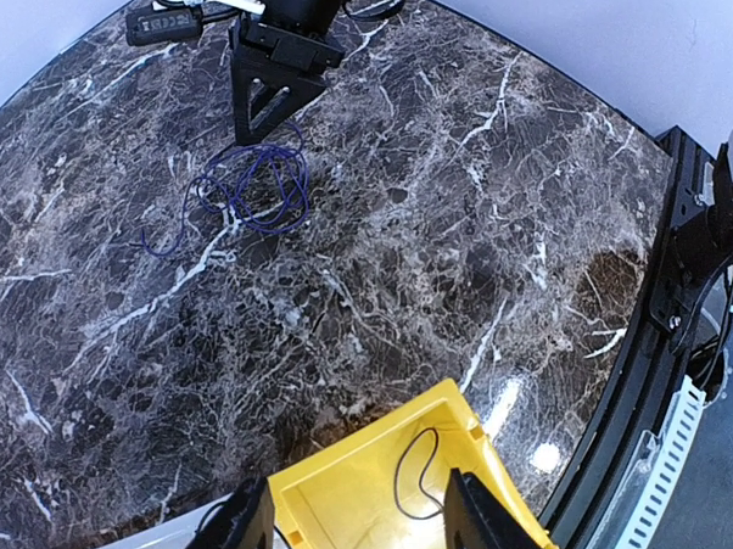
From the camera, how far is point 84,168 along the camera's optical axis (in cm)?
32.6

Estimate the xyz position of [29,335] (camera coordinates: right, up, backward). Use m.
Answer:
(-0.281, -0.051, -0.267)

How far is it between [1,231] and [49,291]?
0.101 metres

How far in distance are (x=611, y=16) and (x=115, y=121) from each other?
58.8 cm

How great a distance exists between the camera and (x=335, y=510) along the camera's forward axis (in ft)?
0.828

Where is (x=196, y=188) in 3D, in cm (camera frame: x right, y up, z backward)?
(-14.4, 7.4, -33.0)

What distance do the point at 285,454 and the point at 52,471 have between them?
191 mm

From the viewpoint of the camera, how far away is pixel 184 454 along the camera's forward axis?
10.12 inches

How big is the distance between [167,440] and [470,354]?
0.761 feet

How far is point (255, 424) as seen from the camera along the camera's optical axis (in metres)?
0.271

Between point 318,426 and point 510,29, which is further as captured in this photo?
point 510,29

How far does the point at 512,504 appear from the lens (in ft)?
0.645

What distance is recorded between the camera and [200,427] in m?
0.265

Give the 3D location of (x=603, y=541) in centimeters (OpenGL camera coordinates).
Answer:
(19.7, -21.8, -25.7)

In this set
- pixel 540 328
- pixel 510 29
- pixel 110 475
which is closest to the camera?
pixel 110 475

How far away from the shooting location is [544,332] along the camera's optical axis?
1.044ft

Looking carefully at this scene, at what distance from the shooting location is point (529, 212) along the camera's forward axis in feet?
1.171

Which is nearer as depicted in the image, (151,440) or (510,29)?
(151,440)

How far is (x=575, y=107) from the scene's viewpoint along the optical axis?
16.52 inches

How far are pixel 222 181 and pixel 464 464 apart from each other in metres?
0.285

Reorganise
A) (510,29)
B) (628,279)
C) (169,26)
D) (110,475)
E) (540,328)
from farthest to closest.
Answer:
(510,29) > (628,279) > (540,328) > (110,475) > (169,26)

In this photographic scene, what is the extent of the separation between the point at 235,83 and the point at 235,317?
0.542 feet

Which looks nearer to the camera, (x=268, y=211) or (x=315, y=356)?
(x=315, y=356)
